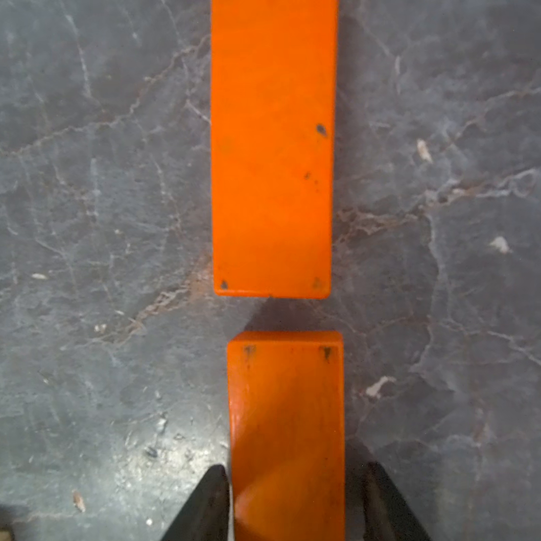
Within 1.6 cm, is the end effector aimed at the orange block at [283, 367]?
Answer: No
